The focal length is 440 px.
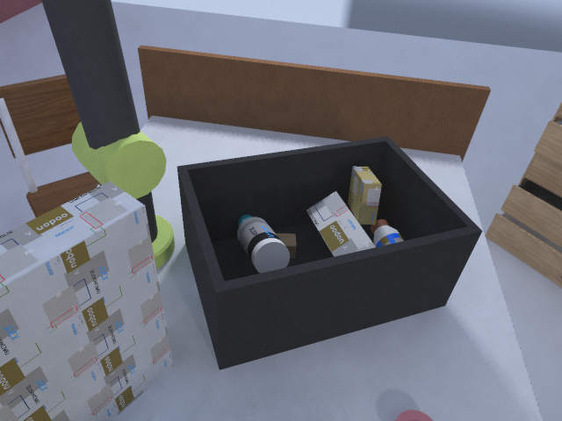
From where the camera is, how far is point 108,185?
0.442 metres

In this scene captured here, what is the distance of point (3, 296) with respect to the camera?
345 mm

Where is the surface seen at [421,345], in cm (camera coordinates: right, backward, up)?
(21.2, -66.6, -20.4)

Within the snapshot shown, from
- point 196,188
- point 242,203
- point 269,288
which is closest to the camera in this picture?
point 269,288

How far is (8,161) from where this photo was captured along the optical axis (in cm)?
247.3

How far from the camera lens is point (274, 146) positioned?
106.4 cm

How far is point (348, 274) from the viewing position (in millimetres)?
572

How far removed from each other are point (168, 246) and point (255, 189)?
17.7 cm

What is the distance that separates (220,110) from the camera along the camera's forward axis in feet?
3.605

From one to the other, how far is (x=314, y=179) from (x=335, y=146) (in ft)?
0.228

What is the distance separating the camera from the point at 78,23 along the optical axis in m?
0.486

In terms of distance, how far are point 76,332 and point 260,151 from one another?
683 millimetres

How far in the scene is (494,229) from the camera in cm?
218.1

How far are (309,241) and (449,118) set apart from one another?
0.486m

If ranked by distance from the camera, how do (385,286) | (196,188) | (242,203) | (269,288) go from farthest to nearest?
(242,203), (196,188), (385,286), (269,288)

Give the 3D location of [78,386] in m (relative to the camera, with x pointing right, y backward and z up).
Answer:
(-0.216, -0.468, -0.188)

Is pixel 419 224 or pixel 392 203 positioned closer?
pixel 419 224

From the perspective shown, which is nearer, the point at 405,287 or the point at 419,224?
the point at 405,287

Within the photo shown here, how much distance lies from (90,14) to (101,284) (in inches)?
11.71

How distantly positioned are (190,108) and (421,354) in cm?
78.8

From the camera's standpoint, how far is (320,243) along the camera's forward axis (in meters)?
0.814

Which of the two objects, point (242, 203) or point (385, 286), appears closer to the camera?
point (385, 286)

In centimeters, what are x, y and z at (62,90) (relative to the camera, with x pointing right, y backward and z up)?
(-72.5, -146.0, 39.8)
